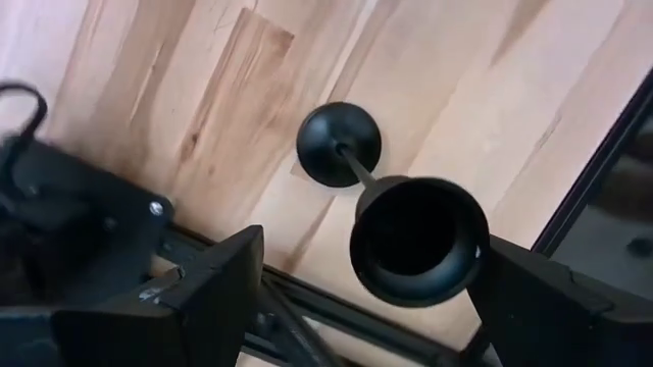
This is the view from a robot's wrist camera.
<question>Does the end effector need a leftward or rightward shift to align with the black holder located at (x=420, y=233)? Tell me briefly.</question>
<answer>The black holder located at (x=420, y=233)? right.</answer>
